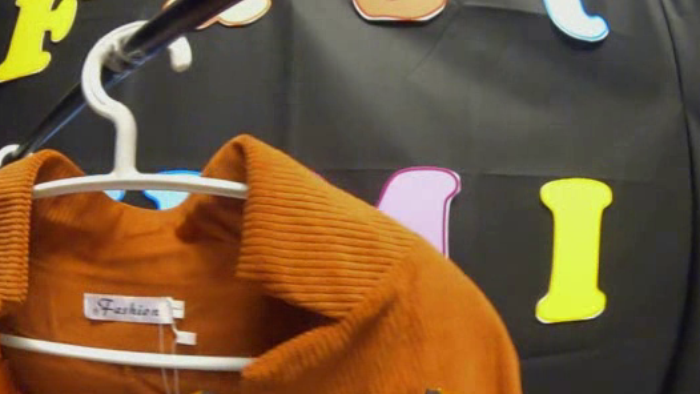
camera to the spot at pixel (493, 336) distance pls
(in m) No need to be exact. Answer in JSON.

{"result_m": 0.18}

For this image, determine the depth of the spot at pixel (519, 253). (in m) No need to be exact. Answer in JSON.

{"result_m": 0.68}

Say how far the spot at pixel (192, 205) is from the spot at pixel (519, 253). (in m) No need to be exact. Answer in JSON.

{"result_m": 0.62}

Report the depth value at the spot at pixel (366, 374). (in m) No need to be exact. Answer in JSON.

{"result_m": 0.15}

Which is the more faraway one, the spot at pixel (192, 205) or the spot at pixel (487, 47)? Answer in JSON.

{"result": "spot at pixel (487, 47)"}

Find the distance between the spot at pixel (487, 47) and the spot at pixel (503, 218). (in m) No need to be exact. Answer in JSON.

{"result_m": 0.37}

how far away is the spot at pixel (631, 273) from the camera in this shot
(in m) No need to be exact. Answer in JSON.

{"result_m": 0.69}

